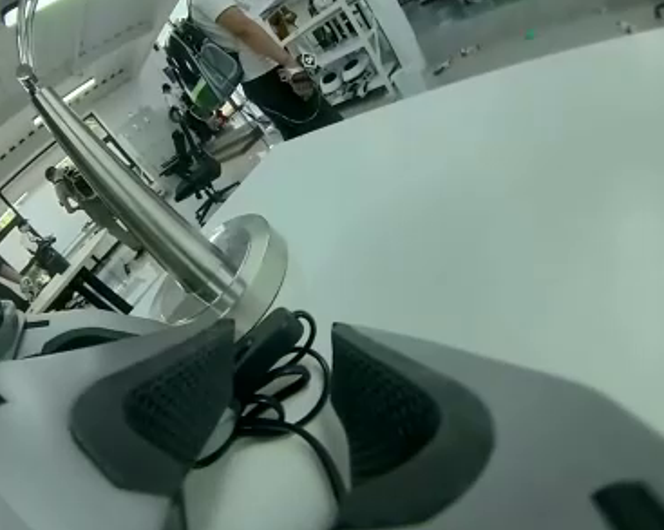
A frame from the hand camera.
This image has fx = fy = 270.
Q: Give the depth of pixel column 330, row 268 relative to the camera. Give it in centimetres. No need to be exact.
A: Approx. 21 cm
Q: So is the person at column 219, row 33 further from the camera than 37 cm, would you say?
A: Yes
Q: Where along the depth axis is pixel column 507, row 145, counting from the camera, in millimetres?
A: Approx. 186 mm
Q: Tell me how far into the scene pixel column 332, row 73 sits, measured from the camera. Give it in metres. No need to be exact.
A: Approx. 2.61 m
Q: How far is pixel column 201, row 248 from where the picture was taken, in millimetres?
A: Approx. 210 mm
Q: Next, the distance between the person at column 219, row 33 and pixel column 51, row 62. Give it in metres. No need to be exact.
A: Approx. 3.72 m
